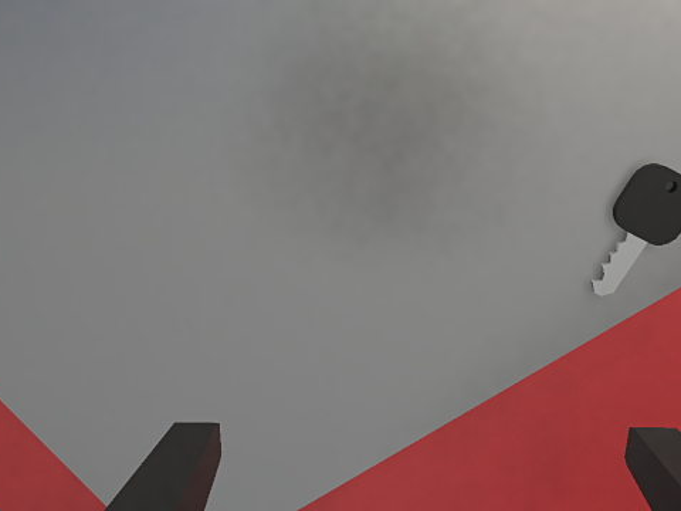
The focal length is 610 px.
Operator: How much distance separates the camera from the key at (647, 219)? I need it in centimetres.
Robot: Approximately 20.3 centimetres.
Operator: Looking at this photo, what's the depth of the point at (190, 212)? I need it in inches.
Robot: Approximately 8.4 inches.
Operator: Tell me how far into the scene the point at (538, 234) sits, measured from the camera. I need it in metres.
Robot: Approximately 0.210 metres.
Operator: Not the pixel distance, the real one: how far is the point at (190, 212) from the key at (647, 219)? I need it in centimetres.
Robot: Approximately 15.6 centimetres.
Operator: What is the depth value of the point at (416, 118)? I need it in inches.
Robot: Approximately 7.9 inches.
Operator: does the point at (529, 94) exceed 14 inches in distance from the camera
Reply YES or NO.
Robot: NO.
